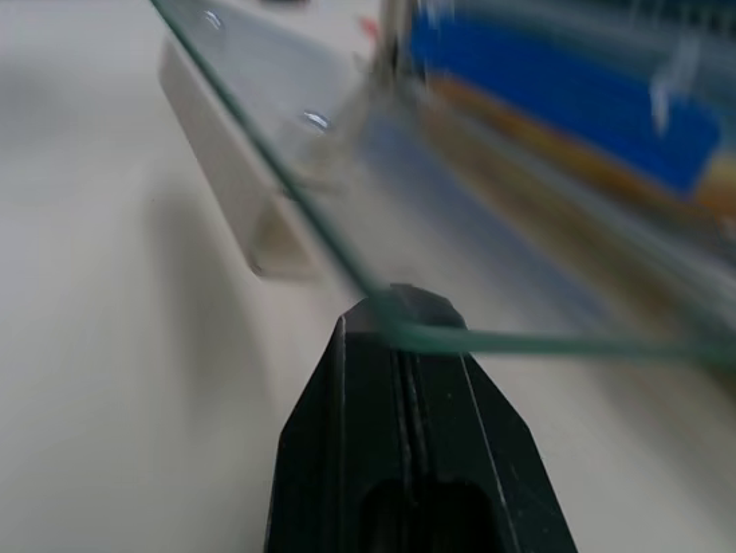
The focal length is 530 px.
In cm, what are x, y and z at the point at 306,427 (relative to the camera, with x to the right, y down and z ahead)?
(-0.7, 1.8, 6.4)

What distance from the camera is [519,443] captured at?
6.4 centimetres

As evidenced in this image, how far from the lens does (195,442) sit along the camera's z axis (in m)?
0.148

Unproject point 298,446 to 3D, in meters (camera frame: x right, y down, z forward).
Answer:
(-0.008, 0.020, 0.061)

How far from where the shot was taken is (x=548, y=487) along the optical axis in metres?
0.061

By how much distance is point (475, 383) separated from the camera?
0.229ft

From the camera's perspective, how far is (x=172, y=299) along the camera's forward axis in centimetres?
19.5

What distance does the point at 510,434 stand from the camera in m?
0.065

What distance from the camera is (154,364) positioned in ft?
0.557

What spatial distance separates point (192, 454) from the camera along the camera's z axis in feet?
0.476

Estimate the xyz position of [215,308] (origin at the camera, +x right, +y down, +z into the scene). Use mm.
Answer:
(-55, 11, 191)

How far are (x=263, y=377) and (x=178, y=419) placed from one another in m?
0.027

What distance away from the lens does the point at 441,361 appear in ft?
0.234
